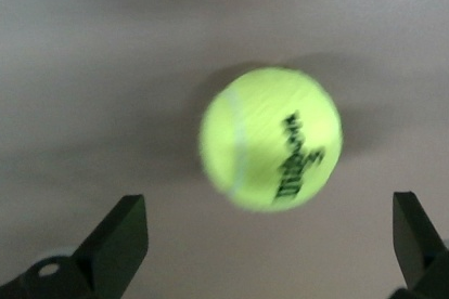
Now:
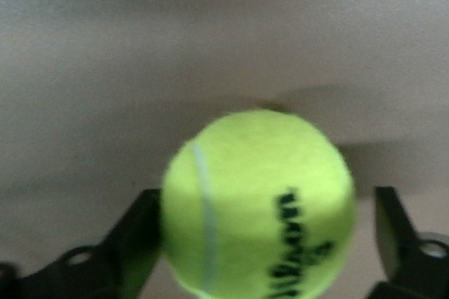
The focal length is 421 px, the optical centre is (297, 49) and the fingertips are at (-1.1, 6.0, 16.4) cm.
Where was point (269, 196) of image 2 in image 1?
[279, 118]
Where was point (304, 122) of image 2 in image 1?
[305, 74]
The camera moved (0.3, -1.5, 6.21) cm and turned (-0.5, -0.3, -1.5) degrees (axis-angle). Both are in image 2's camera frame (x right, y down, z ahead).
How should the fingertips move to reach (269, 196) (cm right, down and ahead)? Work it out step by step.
Same point in image 1: (279, 118)
Lens distortion: small
Without the rotation = (279, 118) rotated by (0.5, 0.3, 1.5) degrees = (279, 114)
Parallax in y = 114 - 196 = -82 px
Pixels from centre = 114 - 49 = 65 px
Depth = (focal length * move down - pixels from centre * move ahead) / parallax = (421 * (-1.5) - 65 * 6.21) / (-82) = (-631.5 - 403.65) / (-82) = -1035.15 / (-82) = 12.6 cm
Right of the camera = (x - centre x) * depth / focal length = (269 - 297) * 12.6 / 421 = -0.8 cm
Down from the camera = (y - centre y) * depth / focal length = (196 - 49) * 12.6 / 421 = 4.4 cm
From the fingertips = (right, down, depth) - fingertips = (-0.8, 4.4, 12.6) - (-1.1, 6.0, 16.4) = (0.3, -1.6, -3.8) cm
Would closing now pinch that exact spot? no
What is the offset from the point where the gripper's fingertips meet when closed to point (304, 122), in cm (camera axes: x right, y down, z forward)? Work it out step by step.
Same point in image 1: (305, 74)
Lens distortion: small
Without the rotation = (305, 74) rotated by (0.5, 0.3, 1.5) degrees = (307, 71)
Parallax in y = 71 - 122 = -51 px
Pixels from centre = 71 - 49 = 22 px
Depth = (focal length * move down - pixels from centre * move ahead) / parallax = (421 * (-1.5) - 22 * 6.21) / (-51) = (-631.5 - 136.62) / (-51) = -768.12 / (-51) = 15.1 cm
Right of the camera = (x - centre x) * depth / focal length = (304 - 297) * 15.1 / 421 = 0.3 cm
Down from the camera = (y - centre y) * depth / focal length = (122 - 49) * 15.1 / 421 = 2.6 cm
From the fingertips = (right, down, depth) - fingertips = (0.3, 2.6, 15.1) - (-1.1, 6.0, 16.4) = (1.4, -3.4, -1.3) cm
Would closing now pinch that exact spot? no
